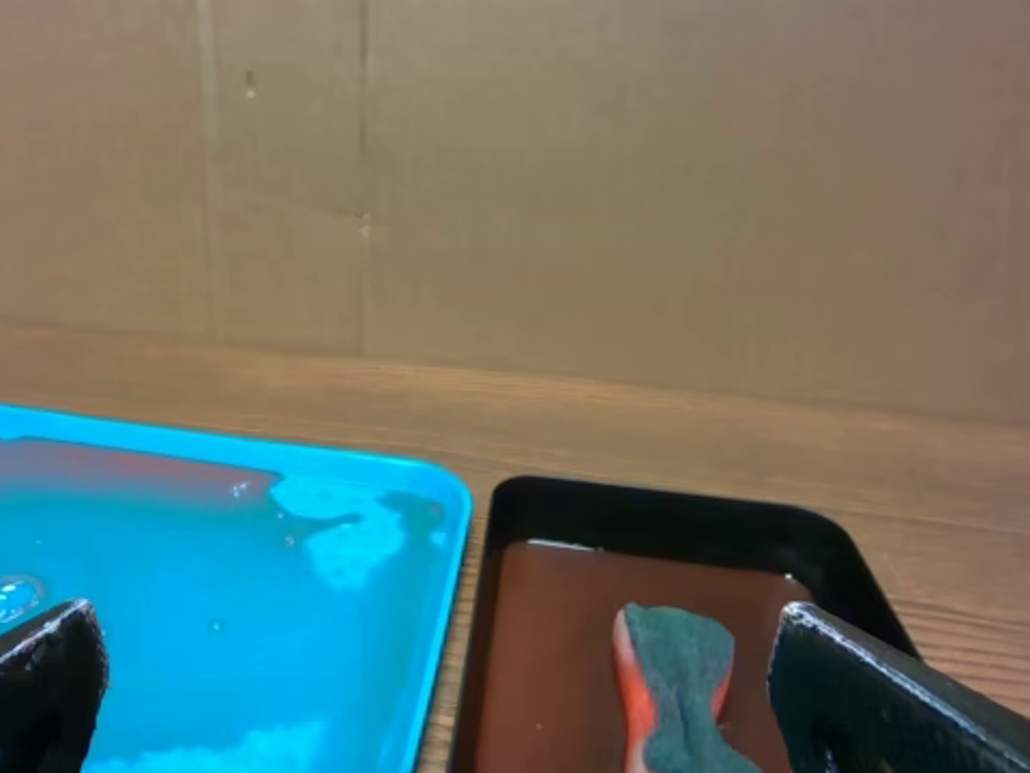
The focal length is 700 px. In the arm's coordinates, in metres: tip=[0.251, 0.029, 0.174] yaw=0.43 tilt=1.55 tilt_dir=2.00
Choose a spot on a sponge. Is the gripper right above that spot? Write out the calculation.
Sponge: at (670, 645)
Going straight down, the gripper lands: below the image
Gap right in the image ≈ 0.113 m
Gap up in the image ≈ 0.166 m
Image right, in the arm's axes = (cos(yaw), sin(yaw)) = (cos(0.43), sin(0.43)) = (0.909, 0.417)
Image up, in the arm's axes = (-sin(yaw), cos(yaw)) = (-0.417, 0.909)
Move = gap right × image right + gap up × image up = 0.113 × (0.909, 0.417) + 0.166 × (-0.417, 0.909) = (0.033, 0.198) m
Target = tip + move = (0.251, 0.029) + (0.033, 0.198) = (0.284, 0.227) m
Length of the move = √(0.033² + 0.198²) = 0.201 m
Lined up (within 0.02 m)? 0.201 ≥ 0.02, so no
